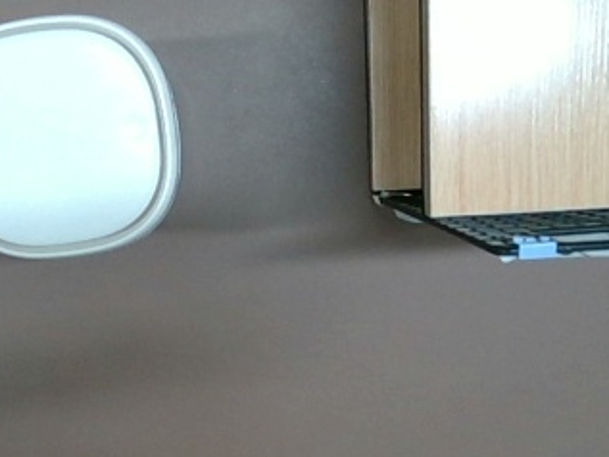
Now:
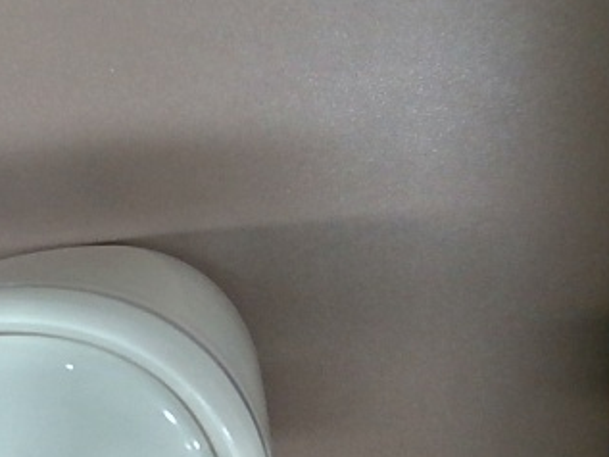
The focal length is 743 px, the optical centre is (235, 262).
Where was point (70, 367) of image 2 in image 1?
[92, 32]
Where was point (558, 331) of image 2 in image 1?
[335, 89]
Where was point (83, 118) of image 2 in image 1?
out of view
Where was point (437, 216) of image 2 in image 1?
[268, 28]
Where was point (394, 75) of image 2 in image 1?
out of view
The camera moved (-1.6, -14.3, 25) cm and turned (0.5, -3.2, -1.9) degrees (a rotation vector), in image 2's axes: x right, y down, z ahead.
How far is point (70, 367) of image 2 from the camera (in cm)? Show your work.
Match in image 1: (92, 32)
Lens distortion: small
Corrected for the turn = (92, 32) rotated by (-0.5, 3.2, 1.9) degrees = (142, 37)
Disparity in y = 37 - 367 = -330 px
Pixels from centre = 37 - 262 = -225 px
Depth = (focal length * move down - pixels from centre * move ahead) / disparity = (743 * (-14.3) - (-225) * 25) / (-330) = (-10624.9 - (-5625)) / (-330) = -4999.9 / (-330) = 15.2 cm
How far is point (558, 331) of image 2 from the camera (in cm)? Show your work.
Match in image 1: (335, 89)
Lens distortion: small
Corrected for the turn = (335, 89) rotated by (-0.5, 3.2, 1.9) degrees = (383, 98)
Disparity in y = 98 - 331 = -233 px
Pixels from centre = 98 - 262 = -164 px
Depth = (focal length * move down - pixels from centre * move ahead) / disparity = (743 * (-14.3) - (-164) * 25) / (-233) = (-10624.9 - (-4100)) / (-233) = -6524.9 / (-233) = 28.0 cm
